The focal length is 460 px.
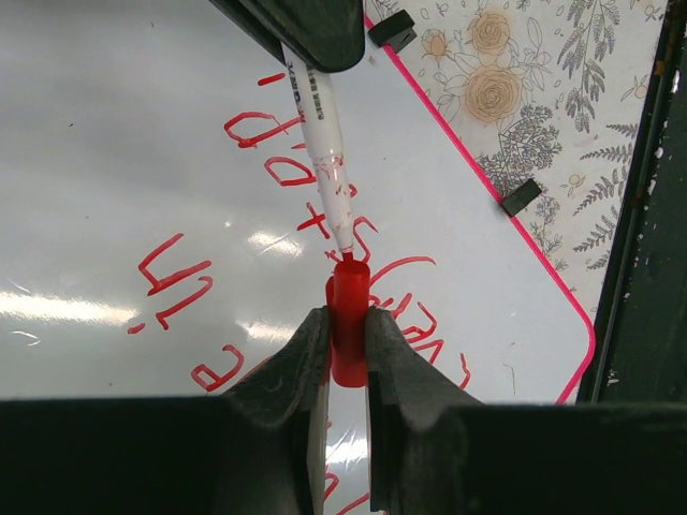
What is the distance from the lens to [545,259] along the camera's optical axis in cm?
33.7

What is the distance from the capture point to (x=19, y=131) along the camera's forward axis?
22.3 centimetres

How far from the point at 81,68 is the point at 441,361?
26.0 cm

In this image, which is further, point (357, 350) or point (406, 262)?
point (406, 262)

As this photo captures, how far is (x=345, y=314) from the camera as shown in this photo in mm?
138

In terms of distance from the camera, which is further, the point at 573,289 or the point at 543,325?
the point at 573,289

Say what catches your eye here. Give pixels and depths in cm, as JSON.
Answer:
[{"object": "glossy white pink-framed whiteboard", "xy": [66, 161], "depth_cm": 22.9}]

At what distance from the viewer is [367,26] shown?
0.317 meters

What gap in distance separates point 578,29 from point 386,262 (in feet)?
0.705

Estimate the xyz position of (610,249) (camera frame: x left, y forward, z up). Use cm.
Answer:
(-21.3, 35.8, 0.6)

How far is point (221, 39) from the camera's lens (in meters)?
0.269

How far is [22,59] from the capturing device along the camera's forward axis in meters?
0.228

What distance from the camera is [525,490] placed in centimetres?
3.0

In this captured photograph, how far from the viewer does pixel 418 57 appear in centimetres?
34.0

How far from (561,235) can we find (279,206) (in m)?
0.231

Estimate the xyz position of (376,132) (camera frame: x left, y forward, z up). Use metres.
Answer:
(-0.022, 0.298, 0.081)

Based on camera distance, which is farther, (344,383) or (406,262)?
(406,262)

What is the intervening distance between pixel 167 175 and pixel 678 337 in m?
0.404
